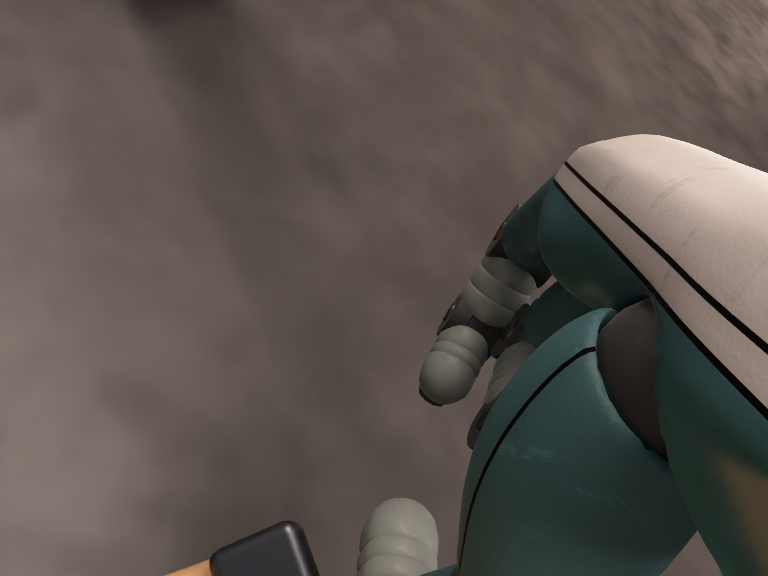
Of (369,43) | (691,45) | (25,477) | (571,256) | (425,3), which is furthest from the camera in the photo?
(691,45)

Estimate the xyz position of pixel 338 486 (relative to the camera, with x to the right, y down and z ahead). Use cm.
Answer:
(-1.3, 5.7, 20.7)

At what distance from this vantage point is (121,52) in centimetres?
25.3

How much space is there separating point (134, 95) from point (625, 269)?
0.200 m

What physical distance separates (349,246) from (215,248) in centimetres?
5.0

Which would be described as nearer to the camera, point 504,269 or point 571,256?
point 571,256

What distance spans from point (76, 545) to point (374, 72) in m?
0.229

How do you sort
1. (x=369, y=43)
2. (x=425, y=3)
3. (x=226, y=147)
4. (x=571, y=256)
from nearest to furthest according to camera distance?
(x=571, y=256)
(x=226, y=147)
(x=369, y=43)
(x=425, y=3)

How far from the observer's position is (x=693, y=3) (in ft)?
1.944

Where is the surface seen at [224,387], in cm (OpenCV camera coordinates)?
(-4.5, 2.8, 20.6)

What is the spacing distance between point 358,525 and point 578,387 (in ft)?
0.433

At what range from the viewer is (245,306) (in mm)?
223

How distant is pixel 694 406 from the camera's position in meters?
0.071

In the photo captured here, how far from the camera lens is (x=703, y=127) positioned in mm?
470

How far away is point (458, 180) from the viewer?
310 millimetres

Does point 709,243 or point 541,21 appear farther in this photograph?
point 541,21

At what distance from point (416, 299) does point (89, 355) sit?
114 mm

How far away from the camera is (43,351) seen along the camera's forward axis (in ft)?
0.609

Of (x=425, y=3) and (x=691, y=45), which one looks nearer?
(x=425, y=3)

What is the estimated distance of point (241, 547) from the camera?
14.7 centimetres

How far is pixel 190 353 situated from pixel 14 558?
0.067 m

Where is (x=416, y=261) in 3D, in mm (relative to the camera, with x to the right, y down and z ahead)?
(12, -10, 271)

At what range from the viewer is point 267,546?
147 millimetres
